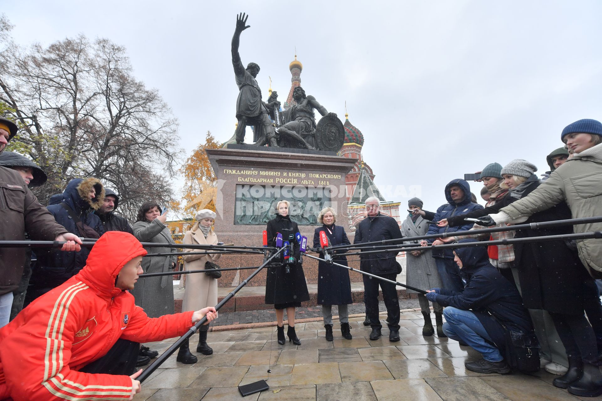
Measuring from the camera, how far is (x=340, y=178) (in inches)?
392

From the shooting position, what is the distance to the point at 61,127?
46.8ft

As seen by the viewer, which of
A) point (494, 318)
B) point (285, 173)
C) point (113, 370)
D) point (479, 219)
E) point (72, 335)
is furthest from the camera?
point (285, 173)

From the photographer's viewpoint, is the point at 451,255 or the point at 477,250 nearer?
the point at 477,250

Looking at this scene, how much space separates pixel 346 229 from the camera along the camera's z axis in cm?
1059

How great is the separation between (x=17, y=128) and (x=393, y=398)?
391 cm

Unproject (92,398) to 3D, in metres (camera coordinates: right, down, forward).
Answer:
(-0.95, 0.91, 1.36)

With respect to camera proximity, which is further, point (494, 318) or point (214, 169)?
point (214, 169)

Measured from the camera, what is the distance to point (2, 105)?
8.31 metres

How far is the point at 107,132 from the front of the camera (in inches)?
628

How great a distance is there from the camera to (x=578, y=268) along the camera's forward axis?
249cm

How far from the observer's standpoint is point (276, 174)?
31.4ft

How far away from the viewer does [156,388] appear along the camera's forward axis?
2824mm

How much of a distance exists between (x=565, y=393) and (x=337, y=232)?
121 inches

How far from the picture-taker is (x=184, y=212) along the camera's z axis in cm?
2536

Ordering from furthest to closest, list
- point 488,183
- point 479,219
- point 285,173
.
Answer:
point 285,173 → point 488,183 → point 479,219

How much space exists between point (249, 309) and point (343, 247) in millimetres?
3944

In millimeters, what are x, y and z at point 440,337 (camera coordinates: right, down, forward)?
(1910, 1885, 4094)

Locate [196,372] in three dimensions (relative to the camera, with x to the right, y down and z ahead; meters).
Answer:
(-1.11, 1.83, 3.18)

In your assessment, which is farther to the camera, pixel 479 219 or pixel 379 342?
pixel 379 342

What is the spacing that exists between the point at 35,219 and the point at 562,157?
538 cm

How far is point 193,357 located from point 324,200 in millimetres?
6720

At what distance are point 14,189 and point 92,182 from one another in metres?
0.80
